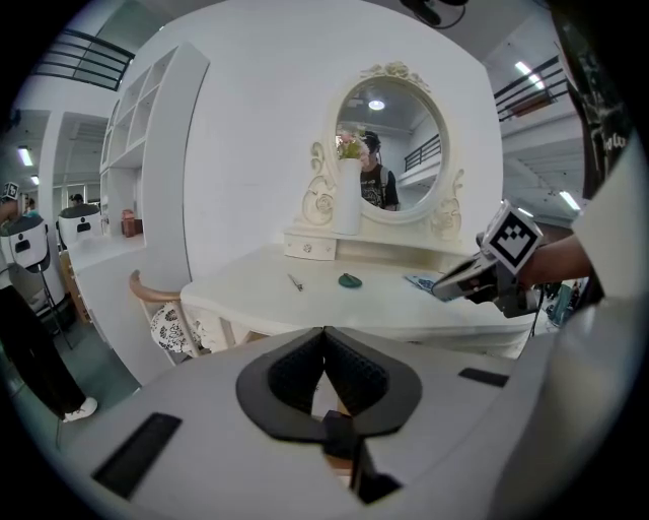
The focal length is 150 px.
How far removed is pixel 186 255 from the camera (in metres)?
0.716

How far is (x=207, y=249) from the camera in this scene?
69.2 centimetres

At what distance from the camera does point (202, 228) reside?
2.175ft

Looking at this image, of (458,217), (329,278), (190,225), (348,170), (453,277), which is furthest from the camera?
(190,225)

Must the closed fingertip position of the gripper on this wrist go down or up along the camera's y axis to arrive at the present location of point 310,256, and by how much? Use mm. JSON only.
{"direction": "up", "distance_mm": 54}

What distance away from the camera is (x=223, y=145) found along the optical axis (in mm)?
533

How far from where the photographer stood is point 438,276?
0.415m

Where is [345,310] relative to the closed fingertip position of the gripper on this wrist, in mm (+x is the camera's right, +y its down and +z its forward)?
(32, 39, 142)

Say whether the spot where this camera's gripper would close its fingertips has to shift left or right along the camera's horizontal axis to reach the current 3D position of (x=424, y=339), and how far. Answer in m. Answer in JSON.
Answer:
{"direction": "right", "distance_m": 0.162}

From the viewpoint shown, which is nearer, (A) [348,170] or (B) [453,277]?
(B) [453,277]

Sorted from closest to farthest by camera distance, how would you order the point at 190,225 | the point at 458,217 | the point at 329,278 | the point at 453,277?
1. the point at 453,277
2. the point at 329,278
3. the point at 458,217
4. the point at 190,225

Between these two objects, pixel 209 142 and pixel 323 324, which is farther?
pixel 209 142

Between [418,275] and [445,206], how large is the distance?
1.071ft

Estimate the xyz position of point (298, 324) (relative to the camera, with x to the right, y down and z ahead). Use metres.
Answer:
(-0.034, 0.099, 0.211)

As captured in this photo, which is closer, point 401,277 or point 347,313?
point 347,313

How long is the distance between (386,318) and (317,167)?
0.522 m

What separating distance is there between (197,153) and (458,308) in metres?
1.160

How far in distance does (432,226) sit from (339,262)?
0.406 metres

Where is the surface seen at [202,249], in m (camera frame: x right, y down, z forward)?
(-0.642, -0.040, 0.698)

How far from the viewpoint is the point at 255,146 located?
0.523 m

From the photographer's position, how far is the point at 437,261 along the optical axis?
1.547 feet

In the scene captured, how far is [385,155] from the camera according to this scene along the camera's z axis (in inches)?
19.55

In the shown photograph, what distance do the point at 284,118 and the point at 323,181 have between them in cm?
31.9

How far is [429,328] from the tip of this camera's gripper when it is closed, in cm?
20.7

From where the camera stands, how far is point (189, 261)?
737 mm

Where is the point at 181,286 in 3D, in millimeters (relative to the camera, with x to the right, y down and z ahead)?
(-819, 176, 693)

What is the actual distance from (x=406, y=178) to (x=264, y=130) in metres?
0.600
